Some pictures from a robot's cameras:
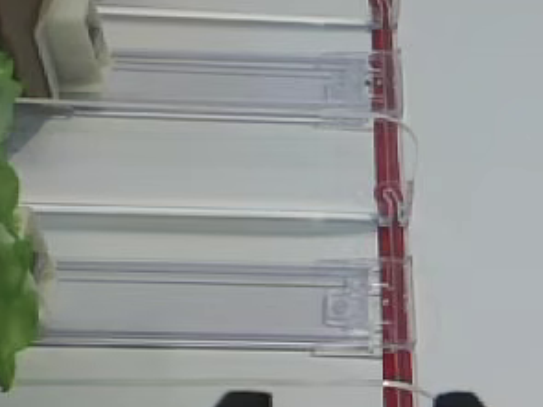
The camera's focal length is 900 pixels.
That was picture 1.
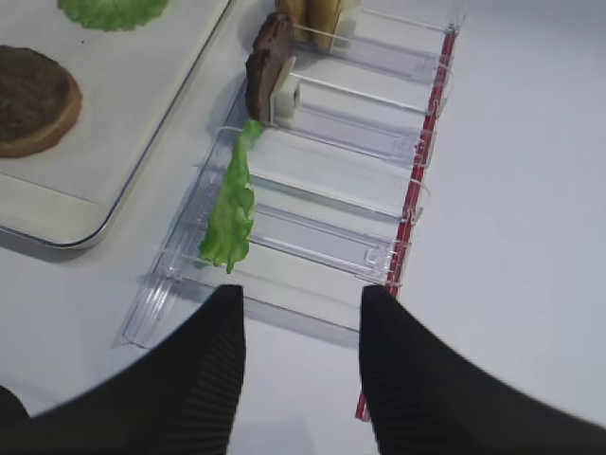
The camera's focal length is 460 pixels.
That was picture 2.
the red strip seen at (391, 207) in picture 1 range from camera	0.360 m.
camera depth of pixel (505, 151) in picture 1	0.379 m.
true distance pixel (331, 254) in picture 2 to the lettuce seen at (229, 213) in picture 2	0.105 m.
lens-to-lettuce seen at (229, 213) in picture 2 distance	0.303 m.
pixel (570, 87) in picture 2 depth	0.470 m.
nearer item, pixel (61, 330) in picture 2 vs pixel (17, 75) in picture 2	Pixel (61, 330) in picture 2.
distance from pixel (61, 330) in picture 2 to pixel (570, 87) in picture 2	0.507 m.
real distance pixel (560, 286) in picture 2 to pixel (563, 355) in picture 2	0.055 m.
